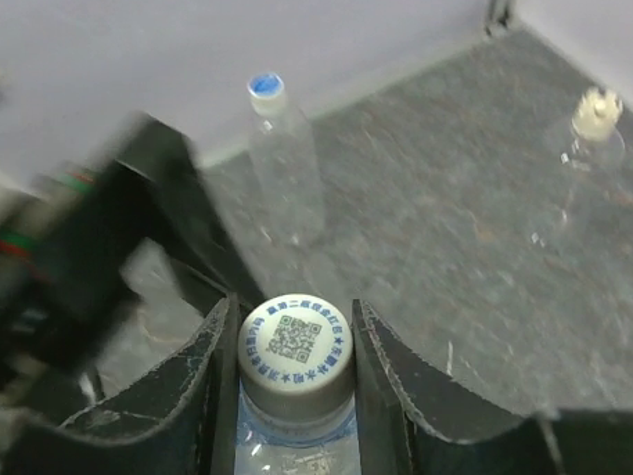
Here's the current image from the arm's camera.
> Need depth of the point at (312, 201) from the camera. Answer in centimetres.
57.4
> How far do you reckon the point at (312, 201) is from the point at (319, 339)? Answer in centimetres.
45.9
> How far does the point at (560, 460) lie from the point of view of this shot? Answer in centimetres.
3.3
